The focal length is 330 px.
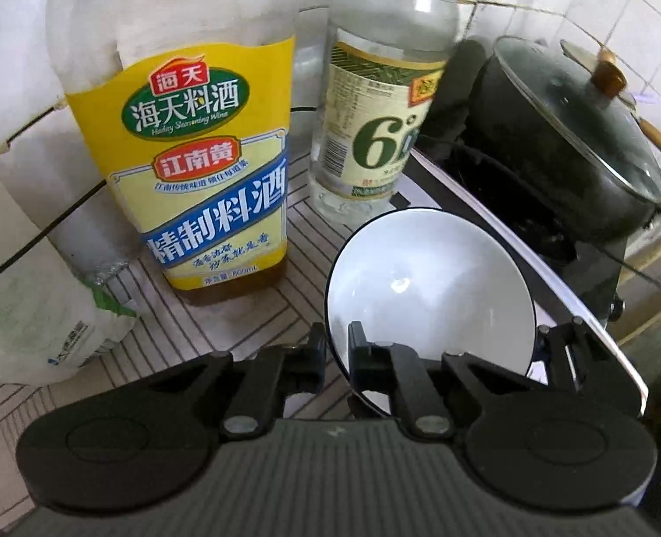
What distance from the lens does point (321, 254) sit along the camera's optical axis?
0.229 m

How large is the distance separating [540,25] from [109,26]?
73.6cm

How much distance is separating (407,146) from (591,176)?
173 mm

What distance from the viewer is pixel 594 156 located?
0.186m

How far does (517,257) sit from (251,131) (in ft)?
0.814

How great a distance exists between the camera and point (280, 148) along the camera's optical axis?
0.371 feet

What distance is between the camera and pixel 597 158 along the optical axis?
0.606ft

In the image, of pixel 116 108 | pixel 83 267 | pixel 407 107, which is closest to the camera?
pixel 116 108

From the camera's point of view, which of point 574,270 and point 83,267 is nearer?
point 83,267

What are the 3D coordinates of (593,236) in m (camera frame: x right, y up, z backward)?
(0.270, 0.030, -0.255)

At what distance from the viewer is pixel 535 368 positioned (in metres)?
0.210

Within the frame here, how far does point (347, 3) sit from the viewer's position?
0.110 metres

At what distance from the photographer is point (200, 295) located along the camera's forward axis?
0.186m

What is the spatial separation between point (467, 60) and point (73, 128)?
42.3 centimetres

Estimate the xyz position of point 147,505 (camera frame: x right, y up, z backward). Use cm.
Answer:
(-3.0, -3.9, -3.6)

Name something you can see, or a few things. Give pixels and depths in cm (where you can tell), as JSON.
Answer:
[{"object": "white plastic bag", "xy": [33, 312]}, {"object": "black pot", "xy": [563, 141], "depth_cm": 20.1}, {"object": "white bowl", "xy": [432, 298], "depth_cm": 19.1}, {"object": "clear vinegar bottle", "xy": [374, 127]}, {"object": "yellow-labelled cooking wine bottle", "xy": [199, 170], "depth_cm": 10.2}]

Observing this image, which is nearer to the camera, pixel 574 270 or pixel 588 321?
pixel 588 321

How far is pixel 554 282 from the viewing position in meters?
0.249
